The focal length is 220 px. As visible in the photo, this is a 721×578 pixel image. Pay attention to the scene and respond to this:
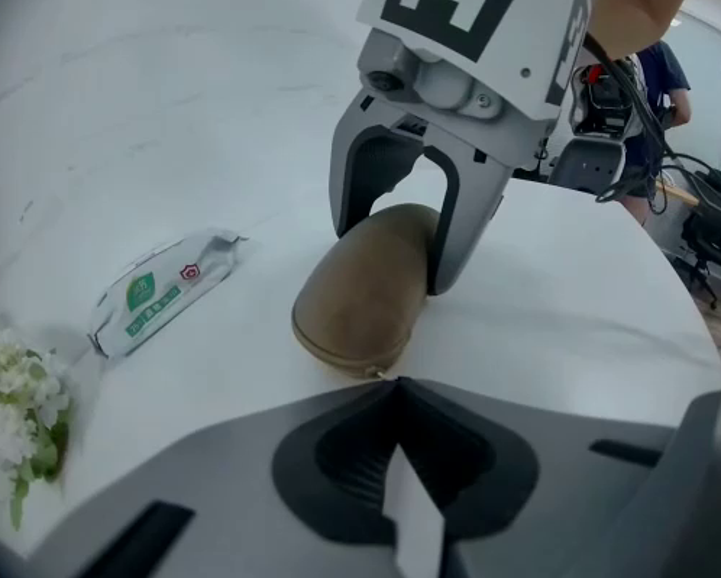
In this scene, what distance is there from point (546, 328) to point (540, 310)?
0.02 metres

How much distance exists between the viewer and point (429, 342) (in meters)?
0.14

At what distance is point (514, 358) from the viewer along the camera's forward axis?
0.12m

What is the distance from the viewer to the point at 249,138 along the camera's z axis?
0.28m

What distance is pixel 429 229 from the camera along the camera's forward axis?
0.467 ft

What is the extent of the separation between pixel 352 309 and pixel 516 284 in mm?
152

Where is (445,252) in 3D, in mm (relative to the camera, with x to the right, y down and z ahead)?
(50, -21, 122)

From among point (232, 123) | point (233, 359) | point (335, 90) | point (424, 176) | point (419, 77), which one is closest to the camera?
point (419, 77)

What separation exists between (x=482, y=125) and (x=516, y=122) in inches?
0.61

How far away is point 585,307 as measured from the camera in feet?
0.42

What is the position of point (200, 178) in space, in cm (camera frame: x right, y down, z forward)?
(-22.3, -14.5, 25.2)

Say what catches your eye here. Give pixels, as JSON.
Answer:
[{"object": "glasses case", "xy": [362, 296]}]

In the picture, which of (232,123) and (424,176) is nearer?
(232,123)

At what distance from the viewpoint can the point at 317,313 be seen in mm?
115

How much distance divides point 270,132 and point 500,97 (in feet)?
1.17

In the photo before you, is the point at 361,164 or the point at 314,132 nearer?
the point at 361,164

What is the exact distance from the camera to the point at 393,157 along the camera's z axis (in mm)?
156

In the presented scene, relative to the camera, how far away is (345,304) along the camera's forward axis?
0.11 m
